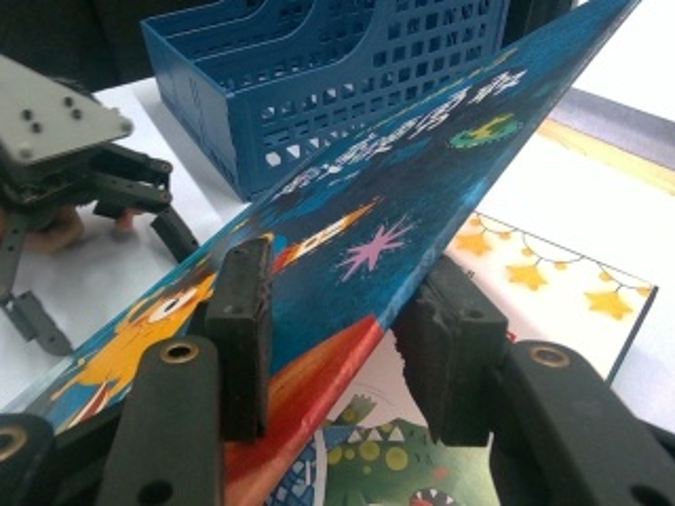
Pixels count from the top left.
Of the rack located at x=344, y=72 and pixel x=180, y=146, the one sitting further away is pixel x=180, y=146.
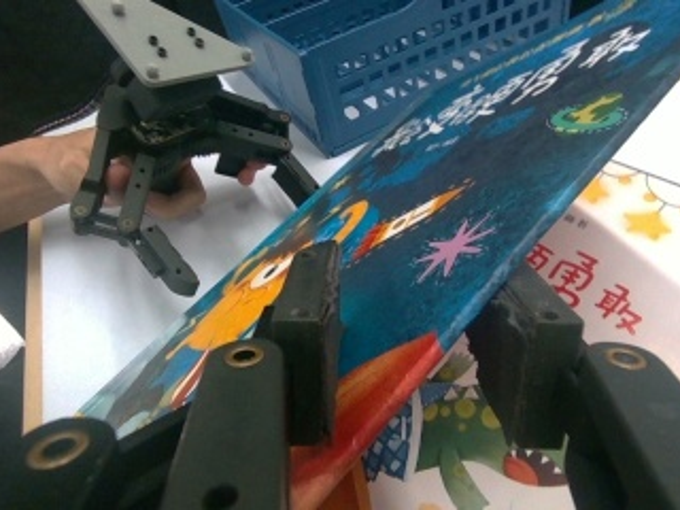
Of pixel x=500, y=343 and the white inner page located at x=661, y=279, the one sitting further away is the white inner page located at x=661, y=279.
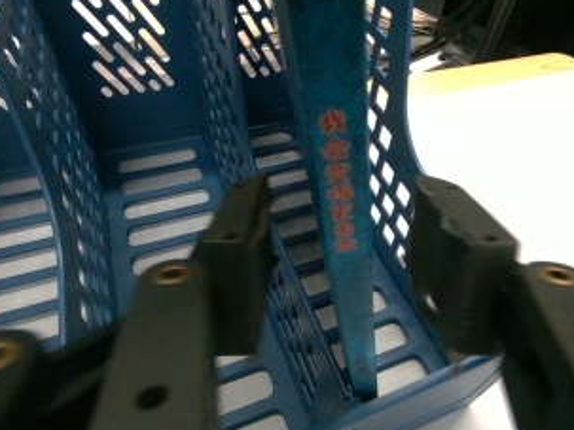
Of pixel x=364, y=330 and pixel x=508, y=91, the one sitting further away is pixel x=508, y=91.
